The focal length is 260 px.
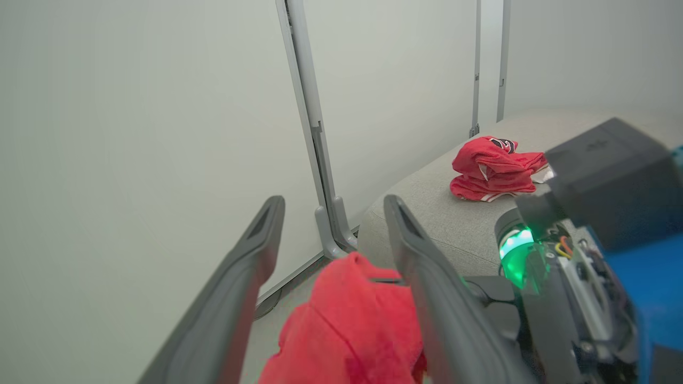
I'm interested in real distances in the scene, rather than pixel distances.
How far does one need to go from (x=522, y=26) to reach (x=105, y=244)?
5.638ft

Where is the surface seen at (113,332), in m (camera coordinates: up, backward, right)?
(-0.310, -0.517, -0.477)

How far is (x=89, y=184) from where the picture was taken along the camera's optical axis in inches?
17.70

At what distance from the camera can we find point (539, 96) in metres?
1.250

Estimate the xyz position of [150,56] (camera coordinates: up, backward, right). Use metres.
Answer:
(0.239, -0.474, -0.358)

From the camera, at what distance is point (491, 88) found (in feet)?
4.637

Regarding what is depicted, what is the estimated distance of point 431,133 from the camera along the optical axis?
47.63 inches

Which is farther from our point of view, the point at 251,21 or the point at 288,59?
the point at 288,59

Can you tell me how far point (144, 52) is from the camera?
465 millimetres

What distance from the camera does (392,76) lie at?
94.2cm

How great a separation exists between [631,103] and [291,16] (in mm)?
1306

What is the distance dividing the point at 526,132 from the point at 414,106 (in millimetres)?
422

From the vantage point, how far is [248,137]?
636 millimetres

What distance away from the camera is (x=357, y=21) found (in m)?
0.776

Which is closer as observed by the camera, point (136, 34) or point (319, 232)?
point (136, 34)

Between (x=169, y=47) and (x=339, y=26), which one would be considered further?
(x=339, y=26)

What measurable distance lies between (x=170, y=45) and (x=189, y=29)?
52 millimetres
